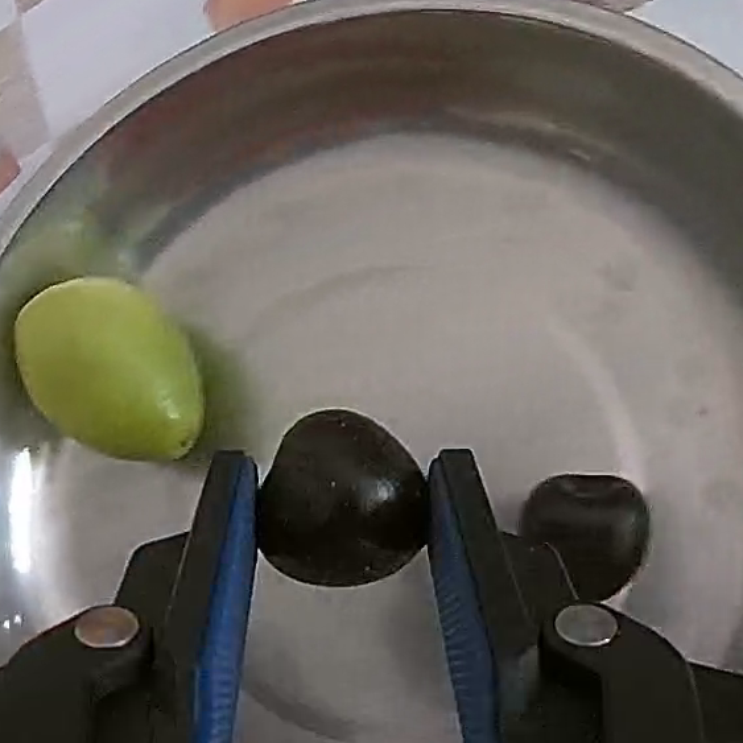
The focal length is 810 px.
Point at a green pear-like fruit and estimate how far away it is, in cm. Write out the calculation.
Position in the image: (110, 371)
Edges: (108, 279), (108, 454)
Size in the image = 454 − 279 = 175 px
Actual size ≈ 4.0 cm
Distance = focal length × actual size / size in the image = 810 × 4.0 / 175 = 18.5 cm
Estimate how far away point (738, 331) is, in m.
0.161
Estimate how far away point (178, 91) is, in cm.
19.5
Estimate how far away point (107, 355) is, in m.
0.172
